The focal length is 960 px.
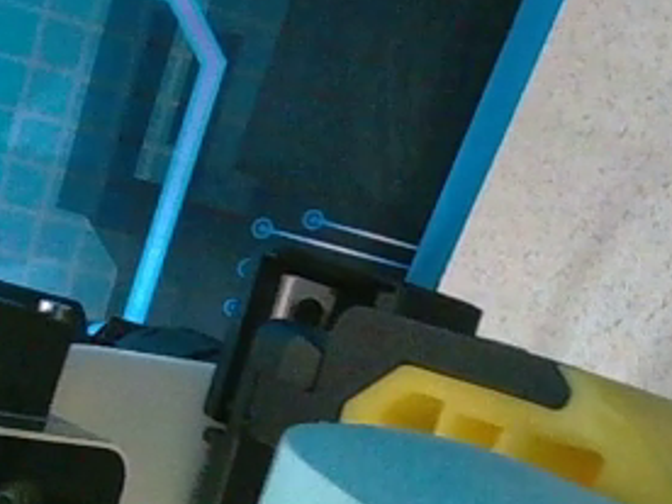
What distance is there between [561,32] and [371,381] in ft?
1.979

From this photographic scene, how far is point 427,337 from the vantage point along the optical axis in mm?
135

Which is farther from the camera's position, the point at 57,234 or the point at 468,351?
the point at 57,234

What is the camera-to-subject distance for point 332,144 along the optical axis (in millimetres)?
785

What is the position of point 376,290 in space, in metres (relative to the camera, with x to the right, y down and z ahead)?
(0.007, 0.007, 0.179)

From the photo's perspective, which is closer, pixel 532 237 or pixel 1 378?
pixel 1 378

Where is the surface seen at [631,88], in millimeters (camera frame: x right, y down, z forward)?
(175, -96, 611)

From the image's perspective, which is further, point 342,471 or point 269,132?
point 269,132

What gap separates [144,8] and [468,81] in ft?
0.869

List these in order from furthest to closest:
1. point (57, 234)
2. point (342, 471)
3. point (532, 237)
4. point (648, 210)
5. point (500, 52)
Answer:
point (500, 52)
point (57, 234)
point (532, 237)
point (648, 210)
point (342, 471)

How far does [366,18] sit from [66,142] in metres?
0.249

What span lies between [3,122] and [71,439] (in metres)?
0.620

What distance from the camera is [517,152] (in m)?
0.711

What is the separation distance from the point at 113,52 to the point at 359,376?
24.32 inches

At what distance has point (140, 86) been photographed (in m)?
0.725

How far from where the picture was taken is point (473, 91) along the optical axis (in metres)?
0.803

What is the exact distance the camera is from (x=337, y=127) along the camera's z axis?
2.563 ft

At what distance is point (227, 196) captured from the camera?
30.49 inches

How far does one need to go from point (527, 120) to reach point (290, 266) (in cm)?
56.0

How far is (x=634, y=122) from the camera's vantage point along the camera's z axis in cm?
59.9

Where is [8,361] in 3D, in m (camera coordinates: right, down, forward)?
(-0.049, 0.016, 0.137)

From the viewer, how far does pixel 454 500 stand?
0.089 metres

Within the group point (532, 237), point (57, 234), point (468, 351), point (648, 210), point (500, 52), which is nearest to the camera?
point (468, 351)
